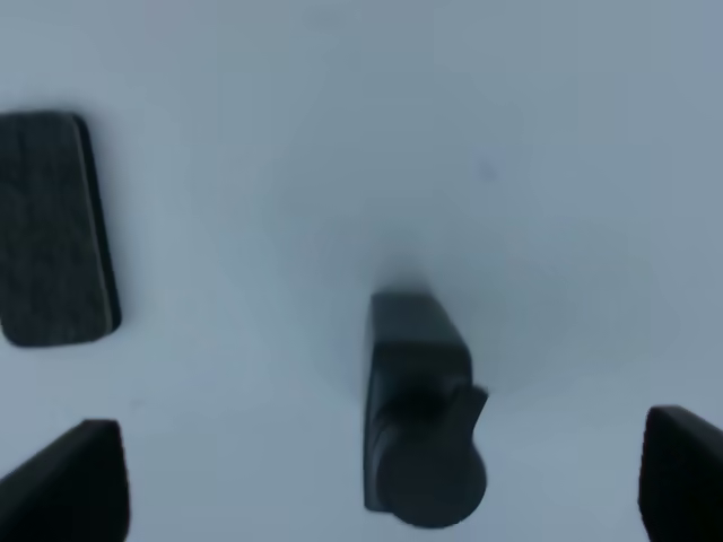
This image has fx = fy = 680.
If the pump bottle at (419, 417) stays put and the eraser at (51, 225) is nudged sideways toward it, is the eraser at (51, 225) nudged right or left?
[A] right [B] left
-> [A]
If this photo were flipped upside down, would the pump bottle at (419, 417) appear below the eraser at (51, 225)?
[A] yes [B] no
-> [B]
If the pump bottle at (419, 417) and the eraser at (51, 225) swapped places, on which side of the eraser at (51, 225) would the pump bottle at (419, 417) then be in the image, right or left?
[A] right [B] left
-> [B]
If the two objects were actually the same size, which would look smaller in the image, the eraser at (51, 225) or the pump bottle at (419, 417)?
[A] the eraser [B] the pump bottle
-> [A]
